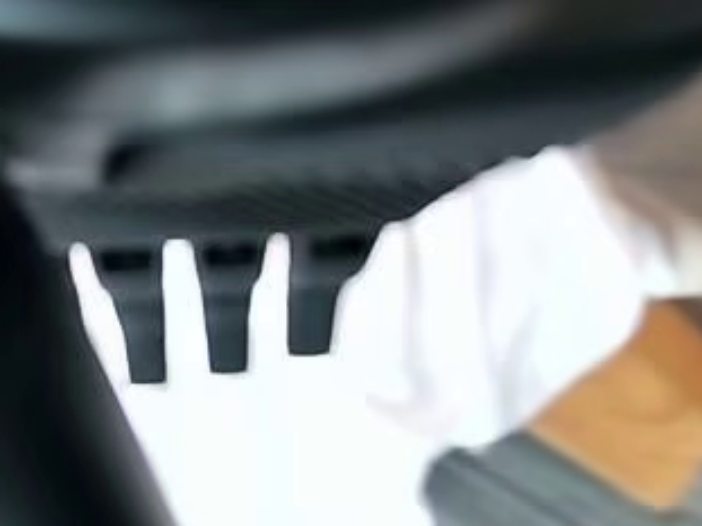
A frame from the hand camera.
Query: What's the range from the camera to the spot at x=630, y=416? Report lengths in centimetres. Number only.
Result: 71.2
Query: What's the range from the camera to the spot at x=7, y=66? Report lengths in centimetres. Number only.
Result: 4.6
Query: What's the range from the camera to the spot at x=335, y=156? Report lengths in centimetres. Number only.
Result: 6.3
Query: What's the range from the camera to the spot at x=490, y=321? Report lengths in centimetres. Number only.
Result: 39.8
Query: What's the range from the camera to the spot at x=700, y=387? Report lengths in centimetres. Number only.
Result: 71.8
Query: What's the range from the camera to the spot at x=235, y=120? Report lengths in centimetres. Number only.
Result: 5.5
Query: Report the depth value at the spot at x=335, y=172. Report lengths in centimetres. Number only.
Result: 6.7
